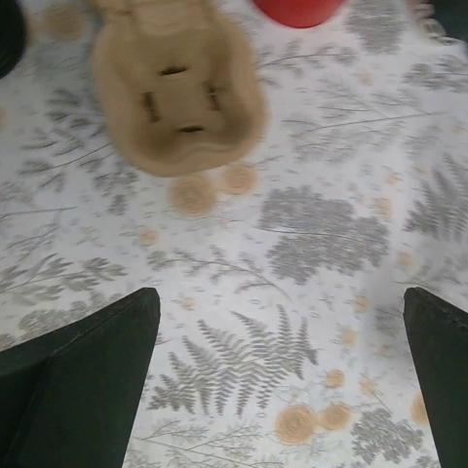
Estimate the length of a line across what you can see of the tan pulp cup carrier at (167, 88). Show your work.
True size ≈ 10.6 cm
Endpoints: (96, 88), (261, 88)
Size in pixels = 261 - 96 = 165 px
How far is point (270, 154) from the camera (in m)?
0.370
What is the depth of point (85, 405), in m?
0.094
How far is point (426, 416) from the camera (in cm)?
44.2
